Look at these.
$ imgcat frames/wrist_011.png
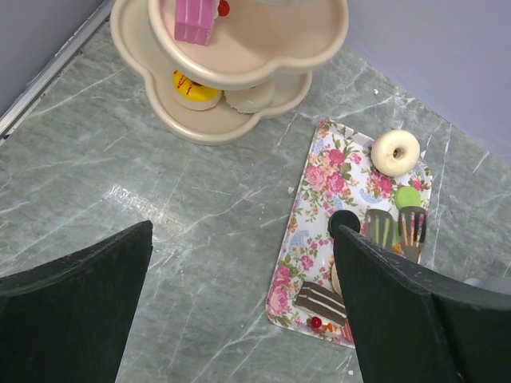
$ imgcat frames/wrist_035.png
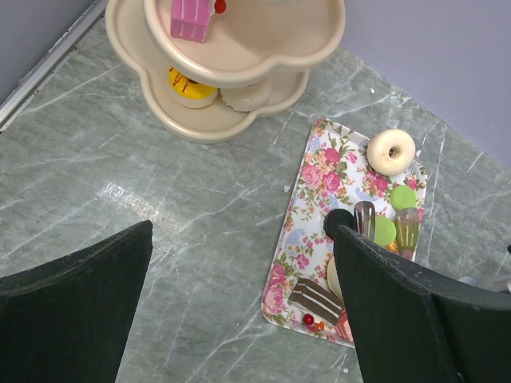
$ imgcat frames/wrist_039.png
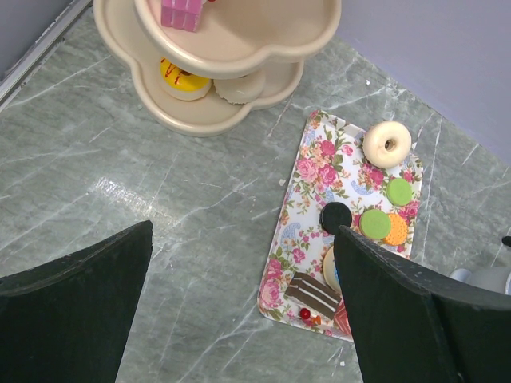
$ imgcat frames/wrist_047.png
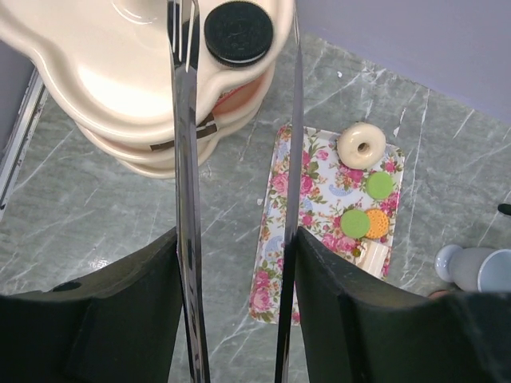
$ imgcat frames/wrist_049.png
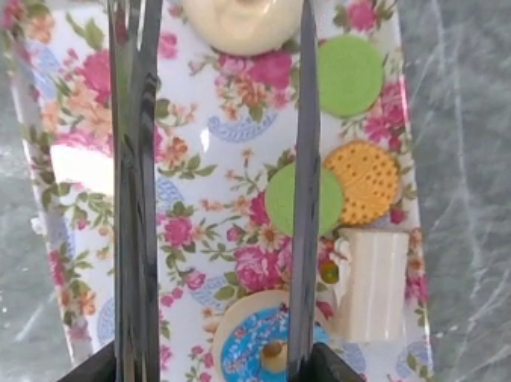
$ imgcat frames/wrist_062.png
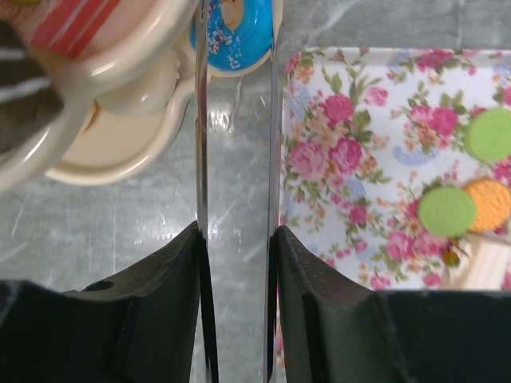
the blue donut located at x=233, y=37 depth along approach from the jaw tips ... 10.1 centimetres
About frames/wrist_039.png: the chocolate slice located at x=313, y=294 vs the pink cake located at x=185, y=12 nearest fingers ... The pink cake
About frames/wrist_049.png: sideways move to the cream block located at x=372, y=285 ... Right: 7.7 centimetres
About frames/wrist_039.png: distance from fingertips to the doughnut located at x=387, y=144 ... 39.4 centimetres
